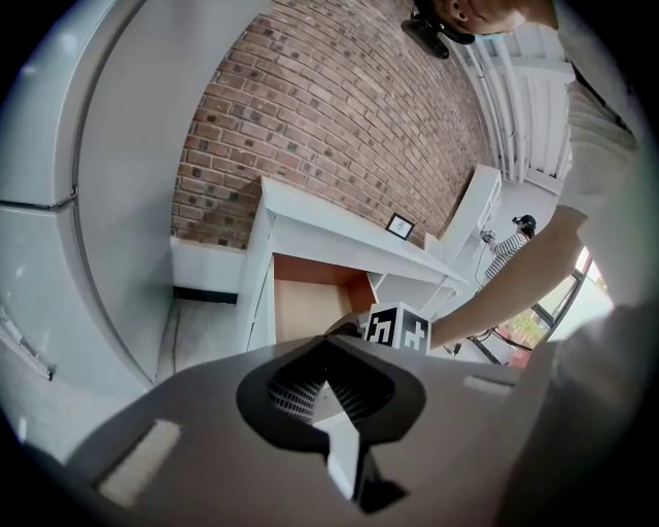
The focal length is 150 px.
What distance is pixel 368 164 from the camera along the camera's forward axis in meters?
0.80

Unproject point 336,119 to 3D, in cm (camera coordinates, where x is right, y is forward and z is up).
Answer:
(3.9, 59.7, 69.9)

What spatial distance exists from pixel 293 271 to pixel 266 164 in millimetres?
539

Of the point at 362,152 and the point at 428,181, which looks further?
the point at 428,181

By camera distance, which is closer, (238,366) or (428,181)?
(238,366)

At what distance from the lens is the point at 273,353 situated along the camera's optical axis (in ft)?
0.27

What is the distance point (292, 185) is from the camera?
0.71 metres

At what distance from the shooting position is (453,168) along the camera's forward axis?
111.8 centimetres

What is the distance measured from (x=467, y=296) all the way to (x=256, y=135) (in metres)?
2.02

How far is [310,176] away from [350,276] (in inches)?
21.73

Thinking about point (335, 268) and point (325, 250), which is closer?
point (325, 250)

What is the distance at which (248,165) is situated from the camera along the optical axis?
57.2 cm

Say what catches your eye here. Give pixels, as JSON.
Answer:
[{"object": "brick wall", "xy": [331, 113]}, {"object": "white bench", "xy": [341, 232]}, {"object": "tall white cabinet", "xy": [93, 206]}, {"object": "marker cube", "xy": [400, 330]}]

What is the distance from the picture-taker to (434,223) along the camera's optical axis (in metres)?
1.44

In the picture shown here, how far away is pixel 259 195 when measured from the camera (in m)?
0.67

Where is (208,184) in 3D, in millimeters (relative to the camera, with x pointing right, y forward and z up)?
(-519, 538, 345)

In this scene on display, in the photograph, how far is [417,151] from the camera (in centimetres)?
87.5

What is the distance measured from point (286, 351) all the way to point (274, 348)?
1.0cm
